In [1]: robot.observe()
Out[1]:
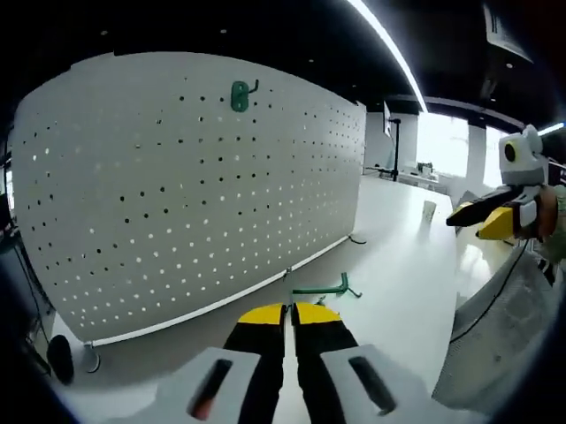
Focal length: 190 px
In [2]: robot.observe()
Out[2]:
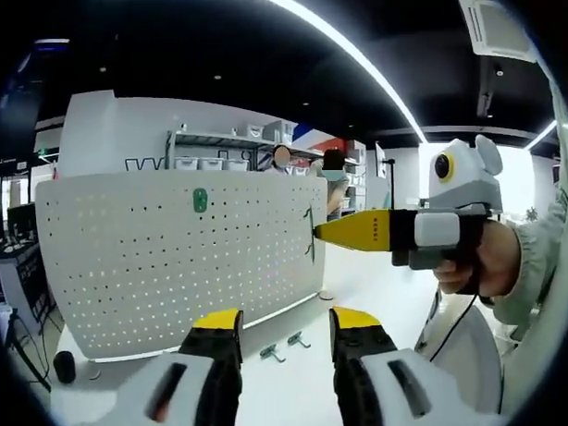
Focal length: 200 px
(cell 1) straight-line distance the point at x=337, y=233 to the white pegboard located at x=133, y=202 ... 17.6 inches
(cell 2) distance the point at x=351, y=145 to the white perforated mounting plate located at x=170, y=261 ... 212.7 inches
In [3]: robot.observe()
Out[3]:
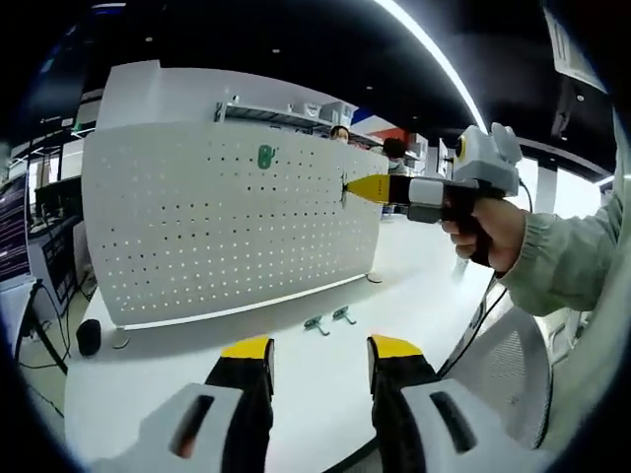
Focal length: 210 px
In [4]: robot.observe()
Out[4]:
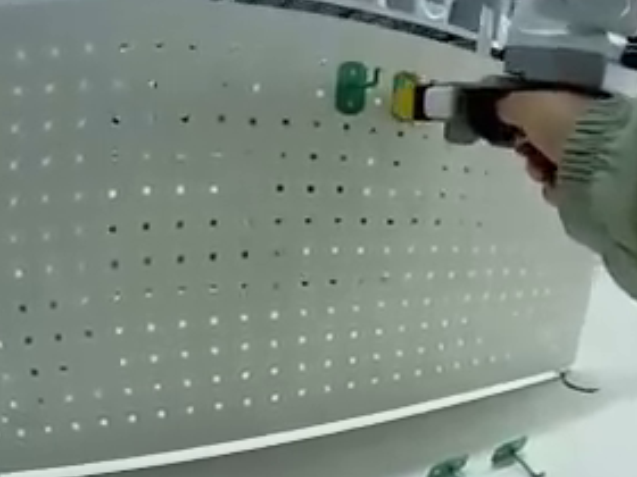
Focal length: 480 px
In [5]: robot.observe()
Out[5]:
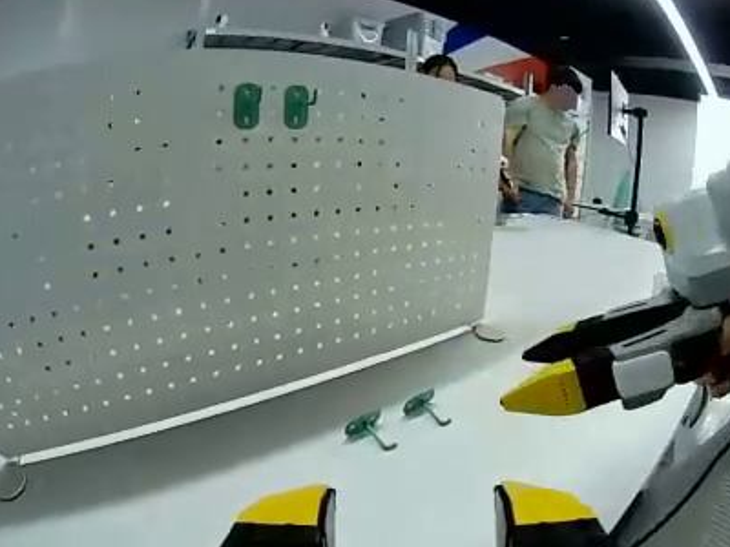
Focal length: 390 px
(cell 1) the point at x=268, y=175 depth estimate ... 10.8 inches
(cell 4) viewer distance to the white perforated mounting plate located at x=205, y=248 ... 14.2 inches
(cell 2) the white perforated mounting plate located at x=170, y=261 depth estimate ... 11.8 inches
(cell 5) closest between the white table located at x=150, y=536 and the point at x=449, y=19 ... the white table located at x=150, y=536
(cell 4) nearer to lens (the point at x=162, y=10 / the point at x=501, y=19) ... the point at x=162, y=10
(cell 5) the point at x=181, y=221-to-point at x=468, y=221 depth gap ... 8.1 inches
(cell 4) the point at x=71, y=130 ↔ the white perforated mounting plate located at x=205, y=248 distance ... 5.4 inches
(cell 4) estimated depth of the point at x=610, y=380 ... 21.7 inches
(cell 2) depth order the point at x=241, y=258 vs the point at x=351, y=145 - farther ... the point at x=351, y=145
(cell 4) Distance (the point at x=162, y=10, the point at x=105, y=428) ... 12.6 inches
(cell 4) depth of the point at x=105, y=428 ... 13.7 inches
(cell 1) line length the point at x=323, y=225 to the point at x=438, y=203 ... 45.1 inches
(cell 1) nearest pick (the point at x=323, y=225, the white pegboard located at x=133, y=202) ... the white pegboard located at x=133, y=202
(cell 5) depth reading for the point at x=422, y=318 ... 20.8 inches
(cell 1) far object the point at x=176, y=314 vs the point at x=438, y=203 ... the point at x=438, y=203
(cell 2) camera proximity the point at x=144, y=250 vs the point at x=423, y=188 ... the point at x=144, y=250
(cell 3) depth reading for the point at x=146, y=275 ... 10.6 inches
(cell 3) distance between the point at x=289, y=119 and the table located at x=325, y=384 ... 112.5 inches
